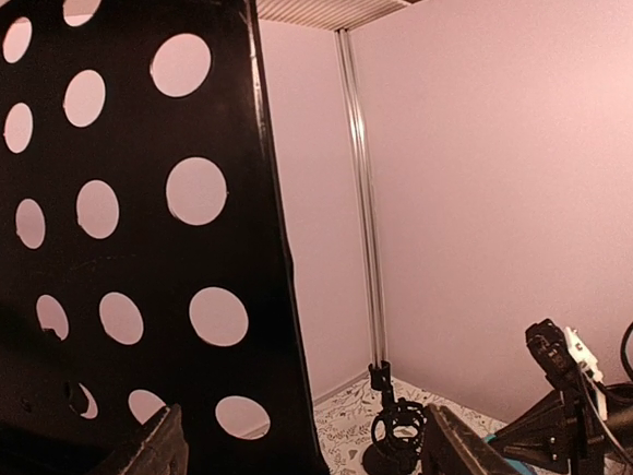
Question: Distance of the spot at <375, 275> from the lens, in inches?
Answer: 38.9 in

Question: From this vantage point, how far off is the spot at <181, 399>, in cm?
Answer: 13.1 cm

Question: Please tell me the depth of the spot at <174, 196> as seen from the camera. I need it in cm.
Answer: 11.6 cm

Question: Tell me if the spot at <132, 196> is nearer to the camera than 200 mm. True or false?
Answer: true

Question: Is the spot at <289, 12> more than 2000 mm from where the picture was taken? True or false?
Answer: false

